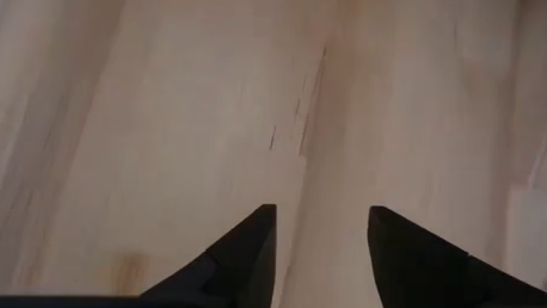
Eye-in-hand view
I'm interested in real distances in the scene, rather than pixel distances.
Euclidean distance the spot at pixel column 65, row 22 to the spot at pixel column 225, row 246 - 7 inches
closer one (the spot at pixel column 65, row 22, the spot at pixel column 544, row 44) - the spot at pixel column 65, row 22
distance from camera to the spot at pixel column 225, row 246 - 3 inches
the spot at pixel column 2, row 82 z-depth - 7 inches
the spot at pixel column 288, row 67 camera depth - 9 inches
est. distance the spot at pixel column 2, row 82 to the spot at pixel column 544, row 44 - 13 inches
